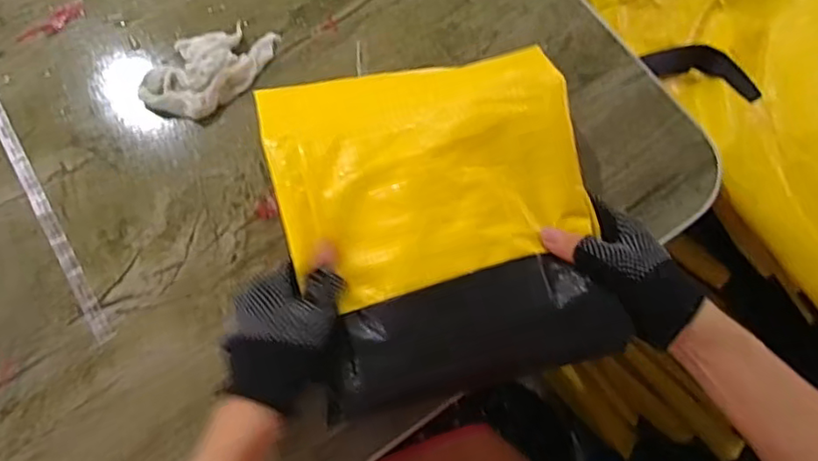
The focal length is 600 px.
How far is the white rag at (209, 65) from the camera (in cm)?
53.8
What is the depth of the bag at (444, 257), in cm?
44.1
